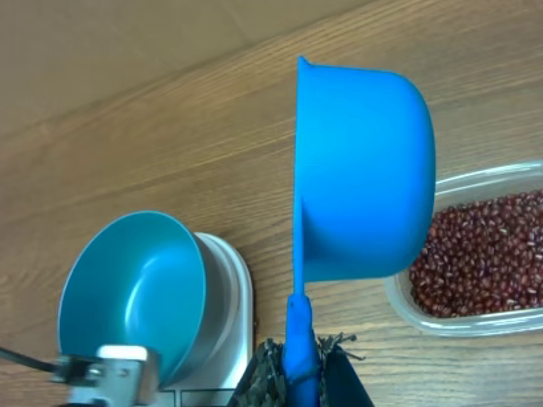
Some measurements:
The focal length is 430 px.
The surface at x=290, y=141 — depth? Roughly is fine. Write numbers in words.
Twenty inches.

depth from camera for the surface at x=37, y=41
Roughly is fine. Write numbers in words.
Twenty-three inches.

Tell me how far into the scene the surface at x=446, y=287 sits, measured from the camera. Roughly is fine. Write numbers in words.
Thirteen inches.

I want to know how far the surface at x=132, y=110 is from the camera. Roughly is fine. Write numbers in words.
Twenty-five inches.

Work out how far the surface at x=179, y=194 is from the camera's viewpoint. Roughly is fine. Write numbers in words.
Twenty-two inches.

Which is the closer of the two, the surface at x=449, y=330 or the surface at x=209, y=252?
The surface at x=449, y=330.

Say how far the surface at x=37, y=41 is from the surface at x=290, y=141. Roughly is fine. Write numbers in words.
Fourteen inches.

